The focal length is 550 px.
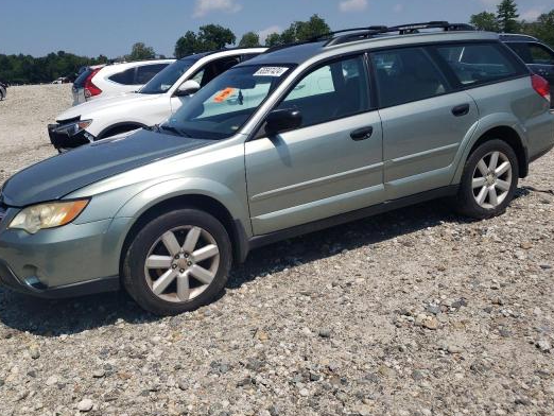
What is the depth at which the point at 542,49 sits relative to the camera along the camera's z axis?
11.1 m

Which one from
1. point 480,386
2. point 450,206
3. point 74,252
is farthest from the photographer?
point 450,206

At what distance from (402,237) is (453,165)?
31.2 inches

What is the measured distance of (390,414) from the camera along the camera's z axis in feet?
9.20

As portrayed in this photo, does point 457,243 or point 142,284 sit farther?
point 457,243

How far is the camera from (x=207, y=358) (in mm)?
3390

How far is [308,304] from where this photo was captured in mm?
3973

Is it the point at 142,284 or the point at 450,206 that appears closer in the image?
the point at 142,284

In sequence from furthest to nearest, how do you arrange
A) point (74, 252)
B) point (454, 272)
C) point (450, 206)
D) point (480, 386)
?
1. point (450, 206)
2. point (454, 272)
3. point (74, 252)
4. point (480, 386)

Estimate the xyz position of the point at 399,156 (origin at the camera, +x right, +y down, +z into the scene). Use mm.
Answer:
(1030, -434, 4657)

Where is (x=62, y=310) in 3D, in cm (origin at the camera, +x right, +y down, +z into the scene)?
(-162, 77, 414)

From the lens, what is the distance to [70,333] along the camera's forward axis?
3803mm

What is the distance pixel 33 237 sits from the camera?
3543 mm

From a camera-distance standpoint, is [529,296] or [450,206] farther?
[450,206]

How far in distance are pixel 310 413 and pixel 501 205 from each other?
340cm

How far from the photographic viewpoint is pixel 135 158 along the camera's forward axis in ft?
12.9

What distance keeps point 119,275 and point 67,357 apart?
0.60 metres

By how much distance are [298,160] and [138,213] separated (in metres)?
1.27

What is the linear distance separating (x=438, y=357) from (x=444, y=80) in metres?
2.69

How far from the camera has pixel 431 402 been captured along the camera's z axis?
9.41 ft

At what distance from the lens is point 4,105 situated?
25224mm

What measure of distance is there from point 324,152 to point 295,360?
166cm

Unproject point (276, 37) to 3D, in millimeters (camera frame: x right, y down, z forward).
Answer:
(-77, -23482, 75275)
